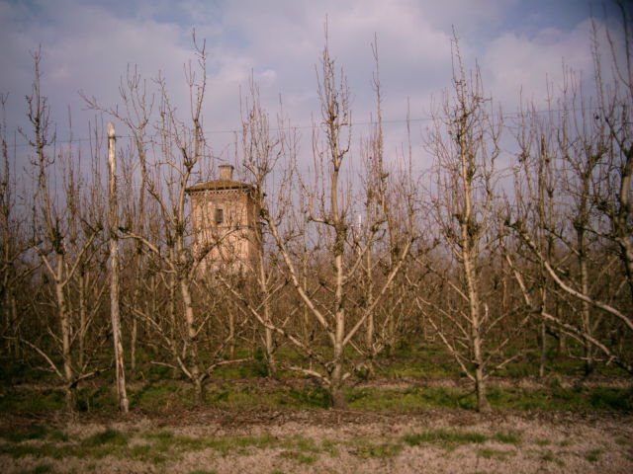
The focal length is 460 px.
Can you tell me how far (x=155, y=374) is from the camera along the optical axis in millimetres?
12812

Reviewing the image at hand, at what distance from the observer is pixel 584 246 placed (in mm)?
11148

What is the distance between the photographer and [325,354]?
15.0 m

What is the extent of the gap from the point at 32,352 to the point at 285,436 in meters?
11.7

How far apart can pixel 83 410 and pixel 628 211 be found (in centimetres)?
1041

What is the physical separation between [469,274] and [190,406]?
5.69 metres

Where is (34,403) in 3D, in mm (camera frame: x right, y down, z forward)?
(-6030, 3559, 9750)

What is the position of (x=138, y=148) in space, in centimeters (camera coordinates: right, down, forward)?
(-347, -173, 891)

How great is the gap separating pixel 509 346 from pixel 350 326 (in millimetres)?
5665

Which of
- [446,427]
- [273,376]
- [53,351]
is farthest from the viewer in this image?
[53,351]

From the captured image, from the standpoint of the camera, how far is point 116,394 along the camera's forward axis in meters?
10.3

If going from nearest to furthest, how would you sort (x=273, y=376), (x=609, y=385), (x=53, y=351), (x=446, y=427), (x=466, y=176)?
1. (x=446, y=427)
2. (x=466, y=176)
3. (x=609, y=385)
4. (x=273, y=376)
5. (x=53, y=351)

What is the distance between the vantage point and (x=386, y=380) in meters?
11.0

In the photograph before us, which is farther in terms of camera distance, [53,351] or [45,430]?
[53,351]

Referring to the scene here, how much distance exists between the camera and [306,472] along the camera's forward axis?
536cm

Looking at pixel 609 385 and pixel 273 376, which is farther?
pixel 273 376

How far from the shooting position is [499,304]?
1661cm

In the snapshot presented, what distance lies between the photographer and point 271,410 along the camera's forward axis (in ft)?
26.8

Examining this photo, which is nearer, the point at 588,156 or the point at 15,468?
the point at 15,468

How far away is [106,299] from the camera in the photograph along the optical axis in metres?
15.5

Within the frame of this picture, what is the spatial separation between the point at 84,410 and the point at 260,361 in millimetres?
5480

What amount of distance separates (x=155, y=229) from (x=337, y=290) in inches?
321

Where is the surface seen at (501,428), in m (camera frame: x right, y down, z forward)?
(2.79, 2.88, 6.87)
